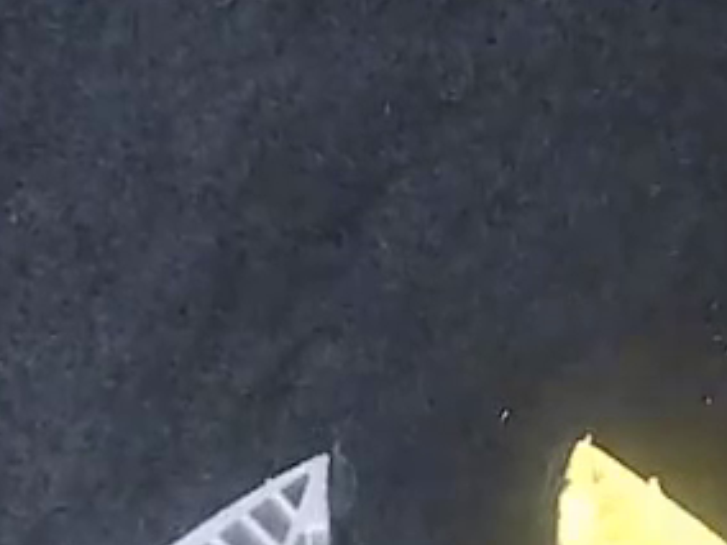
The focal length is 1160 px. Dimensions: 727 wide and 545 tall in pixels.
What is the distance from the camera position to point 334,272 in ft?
0.529

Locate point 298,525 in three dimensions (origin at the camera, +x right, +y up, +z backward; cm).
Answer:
(-0.6, -2.5, -11.5)

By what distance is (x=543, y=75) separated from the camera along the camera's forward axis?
165 millimetres

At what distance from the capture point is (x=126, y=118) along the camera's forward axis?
0.535 ft

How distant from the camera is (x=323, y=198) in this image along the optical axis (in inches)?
6.39

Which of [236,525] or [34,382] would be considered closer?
[236,525]

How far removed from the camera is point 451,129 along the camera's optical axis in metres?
0.164

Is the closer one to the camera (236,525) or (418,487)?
(236,525)

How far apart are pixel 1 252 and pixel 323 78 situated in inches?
1.94

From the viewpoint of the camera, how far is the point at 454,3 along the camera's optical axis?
16.6cm

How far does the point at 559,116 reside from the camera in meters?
0.165

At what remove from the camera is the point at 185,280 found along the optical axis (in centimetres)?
16.1

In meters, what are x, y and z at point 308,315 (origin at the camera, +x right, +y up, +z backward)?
(-0.007, -0.006, -0.160)

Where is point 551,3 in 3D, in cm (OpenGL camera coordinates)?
(2.7, 3.8, -16.7)

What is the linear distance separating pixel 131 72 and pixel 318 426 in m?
0.054

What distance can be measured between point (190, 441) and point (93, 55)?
0.054 meters

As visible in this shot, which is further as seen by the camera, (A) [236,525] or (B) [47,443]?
(B) [47,443]

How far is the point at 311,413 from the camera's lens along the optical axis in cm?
15.9

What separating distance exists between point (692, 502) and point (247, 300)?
0.224ft

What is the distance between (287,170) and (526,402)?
4.6 cm

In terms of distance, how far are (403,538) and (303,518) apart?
4.4 centimetres
